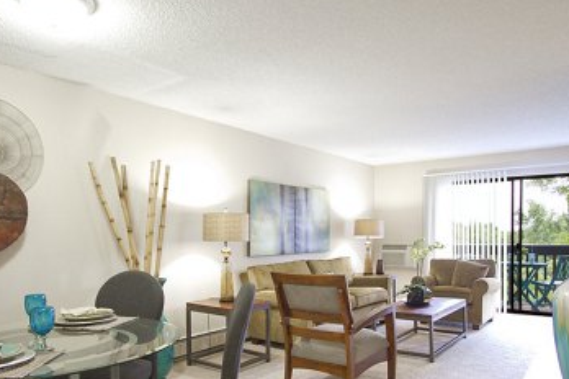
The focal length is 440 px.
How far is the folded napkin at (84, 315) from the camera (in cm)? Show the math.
Opposite edges: (60, 316), (114, 311)
True span ≈ 27.7 cm
Span in pixels = sqrt((114 - 60)^2 + (316 - 311)^2) = 54 px
Depth = focal length * true span / span in pixels = 440 * 27.7 / 54 = 225.7 cm
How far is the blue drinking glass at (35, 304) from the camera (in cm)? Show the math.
Opposite edges: (31, 293), (31, 321)
True span ≈ 12.5 cm
Span in pixels = 321 - 293 = 28 px
Depth = focal length * true span / span in pixels = 440 * 12.5 / 28 = 196.4 cm
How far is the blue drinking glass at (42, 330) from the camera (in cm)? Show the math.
Opposite edges: (42, 306), (42, 350)
True span ≈ 18.3 cm
Span in pixels = 350 - 306 = 44 px
Depth = focal length * true span / span in pixels = 440 * 18.3 / 44 = 183.0 cm
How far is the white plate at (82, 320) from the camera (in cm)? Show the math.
Opposite edges: (55, 322), (116, 320)
True span ≈ 30.6 cm
Span in pixels = sqrt((116 - 55)^2 + (322 - 320)^2) = 61 px
Depth = focal length * true span / span in pixels = 440 * 30.6 / 61 = 220.7 cm
